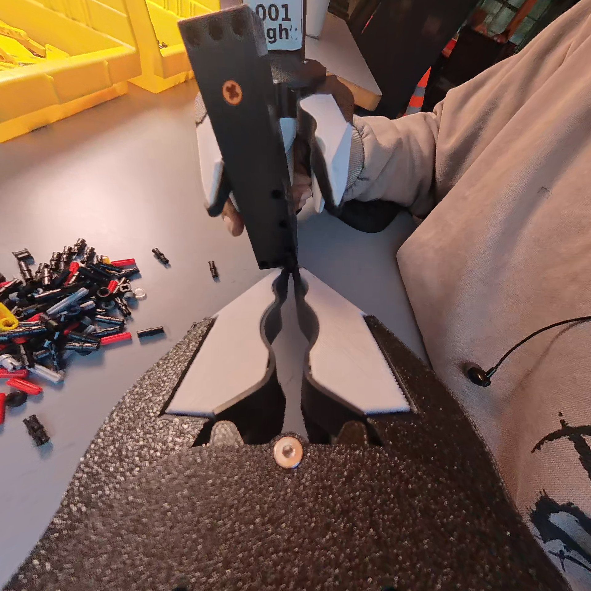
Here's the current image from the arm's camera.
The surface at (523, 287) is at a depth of 0.181 m.
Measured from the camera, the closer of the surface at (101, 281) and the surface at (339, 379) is the surface at (339, 379).
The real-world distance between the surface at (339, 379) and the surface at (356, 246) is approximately 0.261 m.
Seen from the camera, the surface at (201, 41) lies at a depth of 0.083 m.
